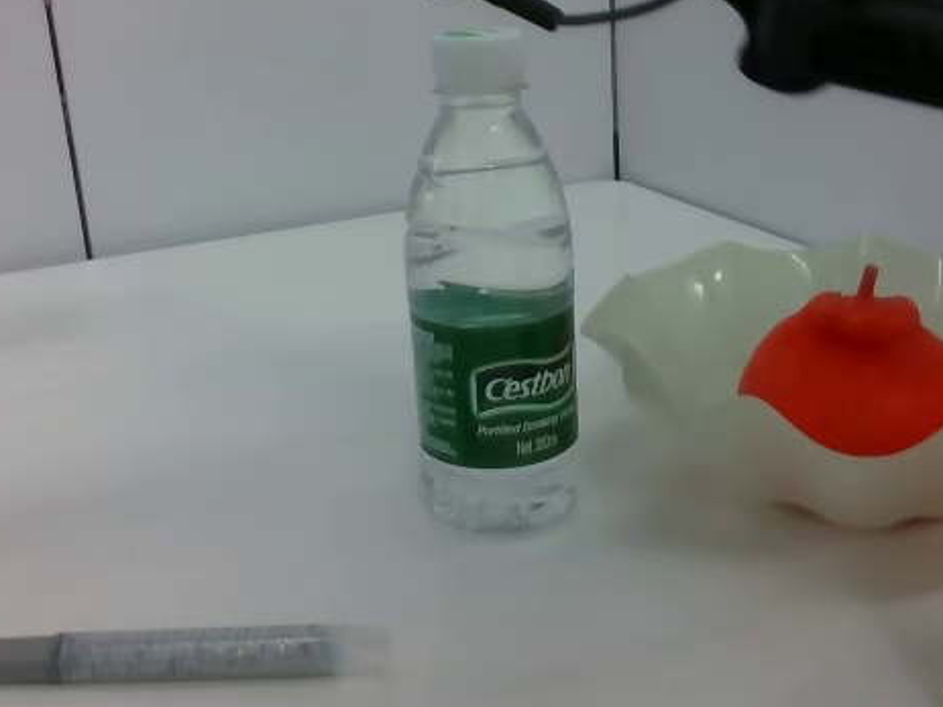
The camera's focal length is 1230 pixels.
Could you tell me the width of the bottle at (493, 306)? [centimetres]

Close to 5.8 cm.

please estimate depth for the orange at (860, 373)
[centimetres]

Looks like 44.0 cm.

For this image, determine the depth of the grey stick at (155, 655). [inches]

Depth: 14.5 in.

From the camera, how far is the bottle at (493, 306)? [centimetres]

That's 41.7 cm.

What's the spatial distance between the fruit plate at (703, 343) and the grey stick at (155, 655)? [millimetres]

Around 274 mm.

